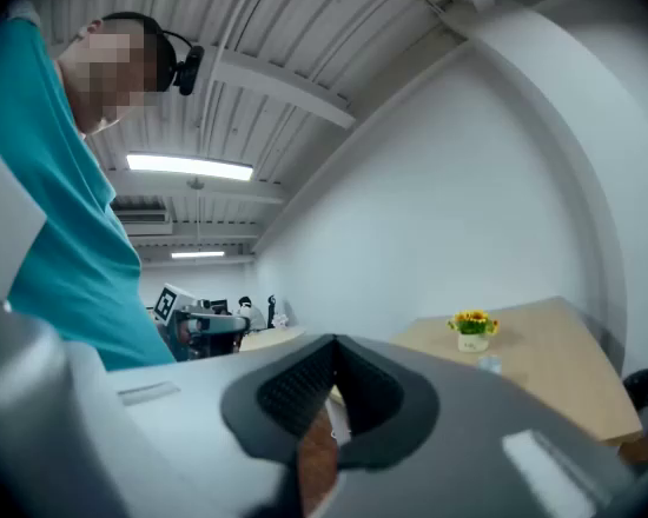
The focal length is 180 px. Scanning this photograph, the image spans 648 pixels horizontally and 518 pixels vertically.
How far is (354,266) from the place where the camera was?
1825mm

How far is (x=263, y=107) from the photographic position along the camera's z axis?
1.414 m

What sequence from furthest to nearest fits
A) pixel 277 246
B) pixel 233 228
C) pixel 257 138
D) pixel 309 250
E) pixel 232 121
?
1. pixel 233 228
2. pixel 277 246
3. pixel 309 250
4. pixel 257 138
5. pixel 232 121

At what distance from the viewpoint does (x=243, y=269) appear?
199.75 inches

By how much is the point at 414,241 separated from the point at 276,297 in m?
3.085

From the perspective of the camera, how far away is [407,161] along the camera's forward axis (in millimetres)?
1243

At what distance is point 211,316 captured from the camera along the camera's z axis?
25.8cm

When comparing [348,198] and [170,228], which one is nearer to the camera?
[348,198]

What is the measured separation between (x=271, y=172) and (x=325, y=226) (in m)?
1.256

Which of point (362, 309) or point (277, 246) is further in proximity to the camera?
point (277, 246)

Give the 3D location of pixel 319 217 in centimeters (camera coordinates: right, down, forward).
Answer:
(-5.5, -53.9, 225.1)

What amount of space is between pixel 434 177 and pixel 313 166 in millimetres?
1470

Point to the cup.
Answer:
(487,364)

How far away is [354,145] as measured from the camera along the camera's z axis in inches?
66.28

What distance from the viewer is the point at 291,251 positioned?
293.9 cm

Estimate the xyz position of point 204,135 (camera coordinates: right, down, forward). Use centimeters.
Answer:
(-135.5, -135.6, 154.2)

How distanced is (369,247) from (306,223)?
3.876ft

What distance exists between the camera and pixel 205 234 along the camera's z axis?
3.429 m
